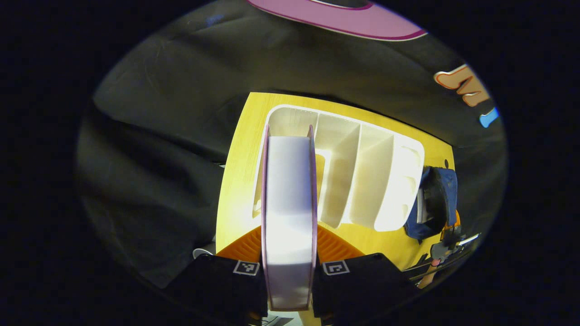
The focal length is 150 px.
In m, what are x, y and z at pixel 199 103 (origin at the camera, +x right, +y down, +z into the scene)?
(-0.234, -0.182, 0.285)

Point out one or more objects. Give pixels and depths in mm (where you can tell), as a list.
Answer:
- yellow table (235,181): 384 mm
- blue schoolbag (436,199)
- book (288,213): 102 mm
- white bookshelf (358,176)

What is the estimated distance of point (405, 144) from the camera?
0.254m

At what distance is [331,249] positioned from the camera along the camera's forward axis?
92mm

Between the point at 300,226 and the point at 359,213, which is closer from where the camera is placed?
the point at 300,226

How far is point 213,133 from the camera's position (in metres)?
0.442

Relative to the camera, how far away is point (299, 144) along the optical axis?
0.119 metres

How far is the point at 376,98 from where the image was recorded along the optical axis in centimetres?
31.3

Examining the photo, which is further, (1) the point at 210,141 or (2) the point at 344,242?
(1) the point at 210,141

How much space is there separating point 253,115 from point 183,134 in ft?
0.761

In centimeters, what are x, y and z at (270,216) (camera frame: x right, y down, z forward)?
(-1.5, 4.1, 10.0)

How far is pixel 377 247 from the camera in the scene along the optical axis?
37.8cm

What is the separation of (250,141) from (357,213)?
38.0cm

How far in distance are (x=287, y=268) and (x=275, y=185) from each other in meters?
0.077

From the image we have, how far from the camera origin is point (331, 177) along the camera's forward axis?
0.398 m

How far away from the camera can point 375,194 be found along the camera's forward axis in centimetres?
29.3

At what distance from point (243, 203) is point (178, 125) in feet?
1.042

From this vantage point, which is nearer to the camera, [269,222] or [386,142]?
[269,222]
